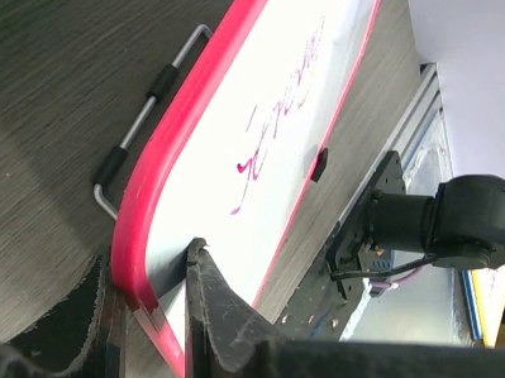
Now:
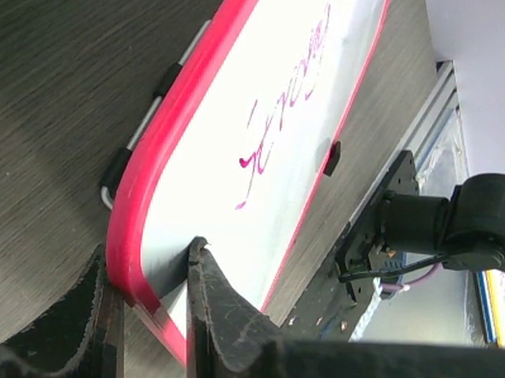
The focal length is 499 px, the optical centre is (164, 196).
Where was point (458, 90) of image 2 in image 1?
[442, 92]
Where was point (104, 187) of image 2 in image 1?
[97, 186]
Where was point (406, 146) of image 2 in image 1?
[393, 146]
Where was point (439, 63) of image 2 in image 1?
[423, 66]
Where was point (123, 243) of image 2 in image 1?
moved
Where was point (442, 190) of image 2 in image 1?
[427, 188]
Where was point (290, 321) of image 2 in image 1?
[283, 319]
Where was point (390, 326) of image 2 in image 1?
[380, 325]
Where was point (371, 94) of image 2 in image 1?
[358, 95]
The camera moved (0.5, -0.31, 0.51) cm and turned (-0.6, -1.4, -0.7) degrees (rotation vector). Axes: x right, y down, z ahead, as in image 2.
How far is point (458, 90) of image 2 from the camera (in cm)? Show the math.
Same point in image 1: (442, 92)
Lens distortion: small
Without the rotation = (442, 92) rotated by (0.6, 1.4, 0.7) degrees = (460, 89)
Shift in x = 460 - 458 = 2 px, too small to triangulate
Estimated depth: about 71.2 cm
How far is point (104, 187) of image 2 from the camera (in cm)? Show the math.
Same point in image 1: (97, 186)
Lens distortion: small
Without the rotation = (97, 186) rotated by (0.6, 1.4, 0.7) degrees = (110, 180)
Shift in y = 180 - 187 = -7 px, too small to triangulate
Estimated depth: about 28.1 cm
